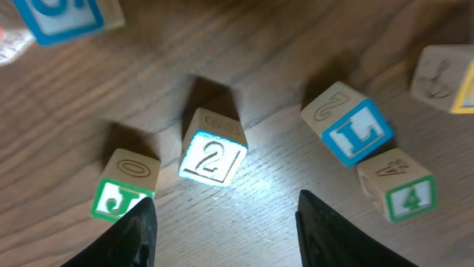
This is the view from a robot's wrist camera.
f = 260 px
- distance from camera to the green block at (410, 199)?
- 15.5 cm
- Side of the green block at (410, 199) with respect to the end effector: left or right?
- Right
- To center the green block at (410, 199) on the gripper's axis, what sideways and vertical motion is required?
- Right: 11.7 cm; down: 3.5 cm
